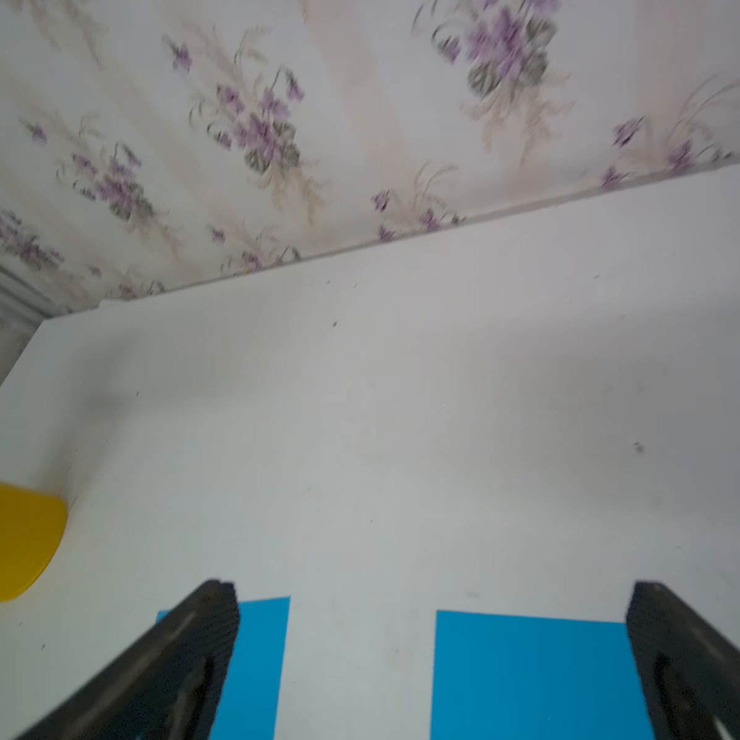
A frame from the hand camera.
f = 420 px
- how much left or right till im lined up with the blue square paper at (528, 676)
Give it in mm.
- 53 mm to the right.
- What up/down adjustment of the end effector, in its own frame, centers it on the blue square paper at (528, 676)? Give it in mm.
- 141 mm down.
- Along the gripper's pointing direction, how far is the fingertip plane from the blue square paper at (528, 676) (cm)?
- Around 6.3 cm.
